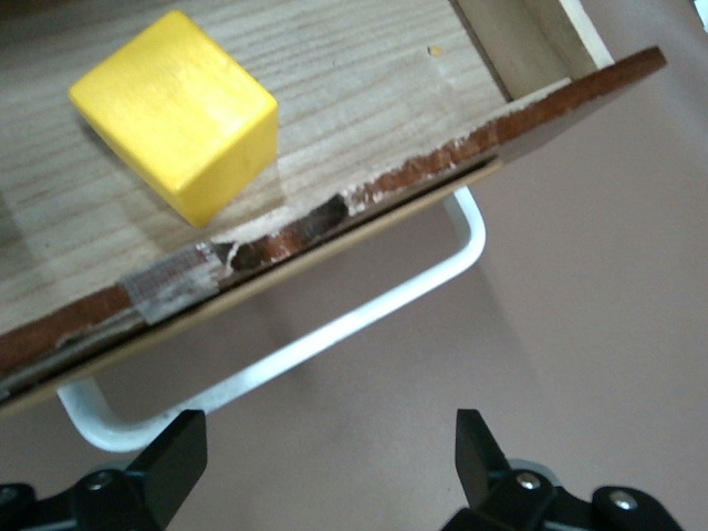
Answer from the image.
**Question:** Pixel column 129, row 477 to pixel column 197, row 368, how far?
A) 4 inches
B) 7 inches
C) 1 inch
D) 2 inches
**Answer:** B

**Question:** Pixel column 73, row 53 to pixel column 652, row 316, how far?
A) 17 inches
B) 34 inches
C) 134 inches
D) 67 inches
**Answer:** A

**Question:** Pixel column 39, row 293 to pixel column 310, row 430, how far?
A) 4 inches
B) 7 inches
**Answer:** B

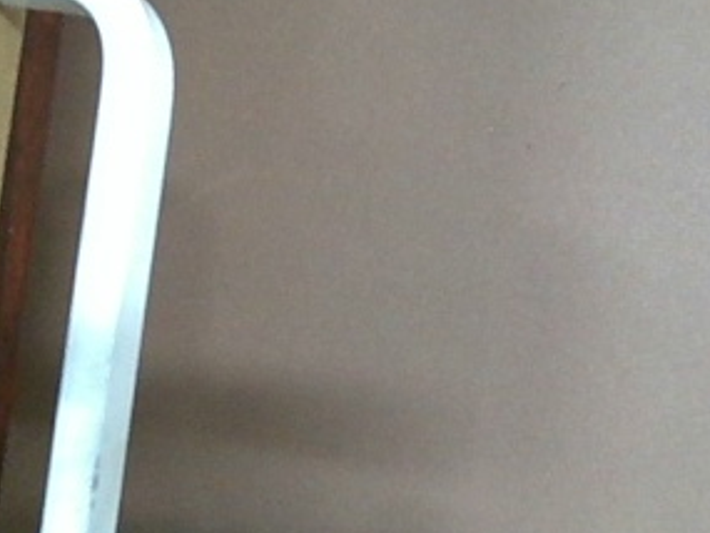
**Question:** Pixel column 297, row 16 to pixel column 352, row 265, how far?
A) 3 inches
B) 9 inches
C) 2 inches
D) 5 inches
**Answer:** A

**Question:** Pixel column 661, row 8 to pixel column 432, row 292, how far?
A) 6 inches
B) 4 inches
C) 3 inches
**Answer:** B

**Question:** Pixel column 257, row 519 to pixel column 342, row 100, how far?
A) 5 inches
B) 21 inches
C) 10 inches
**Answer:** A

